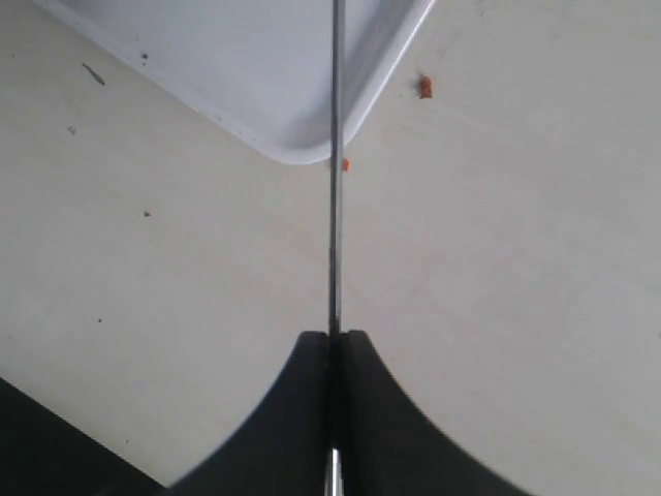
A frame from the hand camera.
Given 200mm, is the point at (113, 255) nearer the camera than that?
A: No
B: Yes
A
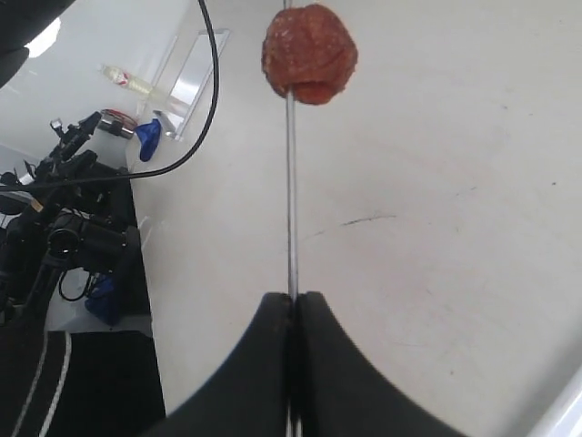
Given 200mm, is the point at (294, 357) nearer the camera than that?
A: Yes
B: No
A
